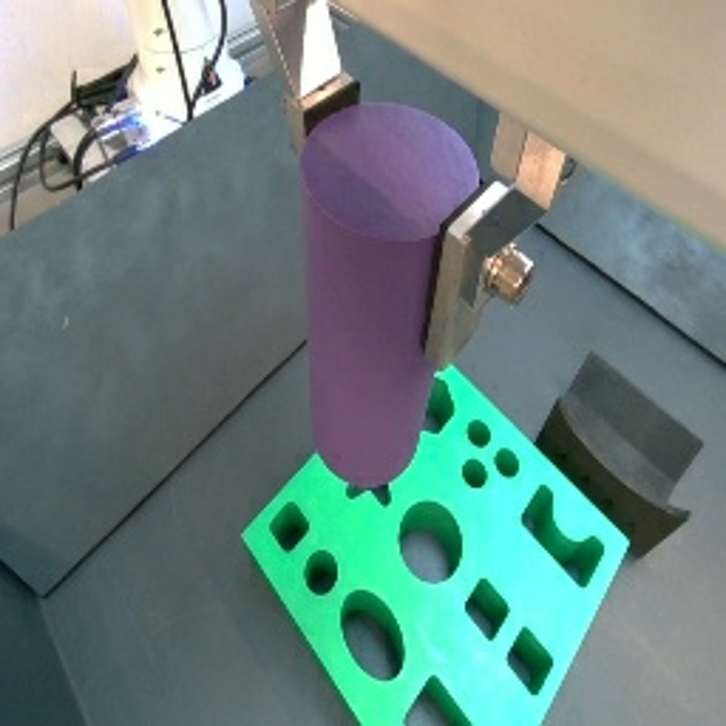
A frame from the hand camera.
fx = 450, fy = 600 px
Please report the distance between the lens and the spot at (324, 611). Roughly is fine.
13 in

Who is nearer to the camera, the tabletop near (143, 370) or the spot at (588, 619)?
the spot at (588, 619)

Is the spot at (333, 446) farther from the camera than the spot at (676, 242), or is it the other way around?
the spot at (676, 242)

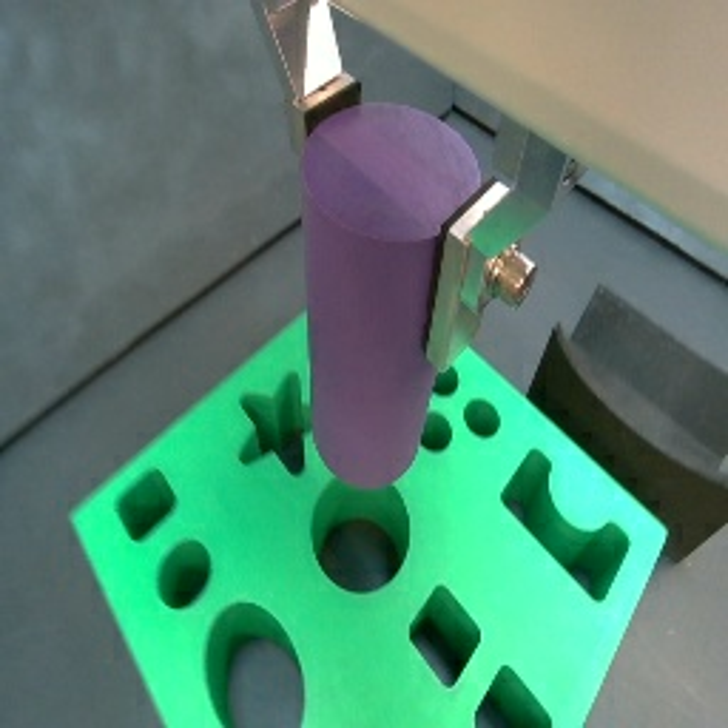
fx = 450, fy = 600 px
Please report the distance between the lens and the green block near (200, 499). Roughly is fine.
10 in

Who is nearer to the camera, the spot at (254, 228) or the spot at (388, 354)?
the spot at (388, 354)

